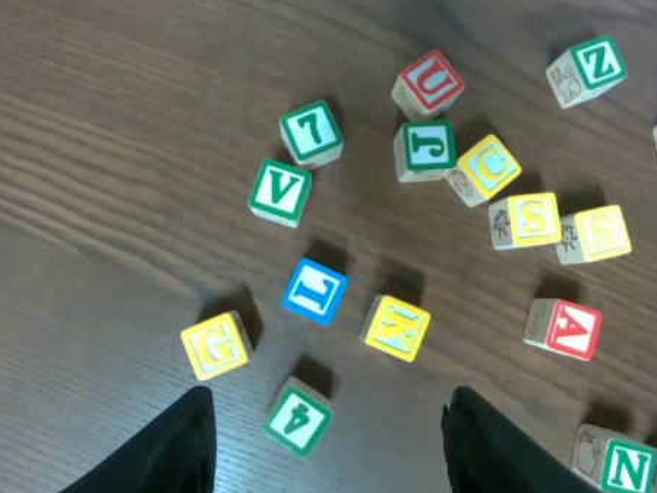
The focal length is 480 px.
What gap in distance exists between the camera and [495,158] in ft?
0.93

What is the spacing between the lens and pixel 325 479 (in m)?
0.29

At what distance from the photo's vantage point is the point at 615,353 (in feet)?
1.01

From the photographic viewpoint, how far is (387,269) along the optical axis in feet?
1.00

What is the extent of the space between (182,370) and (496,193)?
231 mm

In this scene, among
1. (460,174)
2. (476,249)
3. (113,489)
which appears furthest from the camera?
(476,249)

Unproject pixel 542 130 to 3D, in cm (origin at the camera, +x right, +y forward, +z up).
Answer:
(14.4, 32.0, 7.8)

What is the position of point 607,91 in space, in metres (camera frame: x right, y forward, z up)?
(0.192, 0.325, 0.107)

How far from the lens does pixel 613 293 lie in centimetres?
31.2

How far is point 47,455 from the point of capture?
284 millimetres

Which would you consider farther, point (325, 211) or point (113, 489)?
point (325, 211)

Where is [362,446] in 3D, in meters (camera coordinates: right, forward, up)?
(0.021, 0.294, -0.124)

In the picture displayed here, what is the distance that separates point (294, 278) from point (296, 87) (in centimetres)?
13.1

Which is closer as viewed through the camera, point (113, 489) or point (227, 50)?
point (113, 489)

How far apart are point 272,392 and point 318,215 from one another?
11.5 centimetres

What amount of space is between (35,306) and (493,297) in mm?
289

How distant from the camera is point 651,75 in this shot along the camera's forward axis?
0.33m

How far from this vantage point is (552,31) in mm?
327

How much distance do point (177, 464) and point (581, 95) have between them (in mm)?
320

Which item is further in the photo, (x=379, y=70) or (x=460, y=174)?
(x=379, y=70)

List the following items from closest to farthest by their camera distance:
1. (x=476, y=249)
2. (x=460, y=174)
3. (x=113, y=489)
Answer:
(x=113, y=489)
(x=460, y=174)
(x=476, y=249)

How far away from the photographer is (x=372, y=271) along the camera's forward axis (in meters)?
0.30

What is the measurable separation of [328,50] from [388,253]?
142 millimetres
